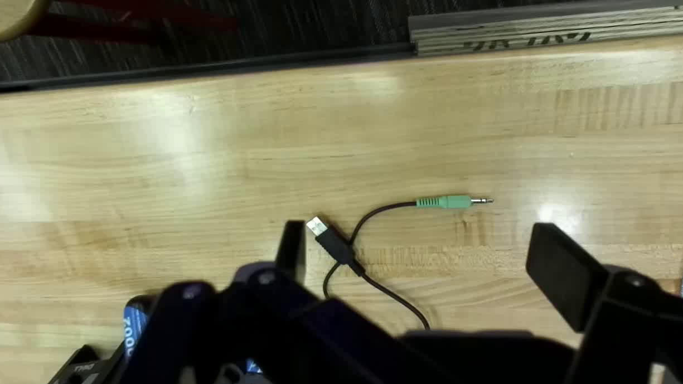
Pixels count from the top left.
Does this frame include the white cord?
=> No
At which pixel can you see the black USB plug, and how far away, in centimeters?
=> 335,244, 29.7 centimeters
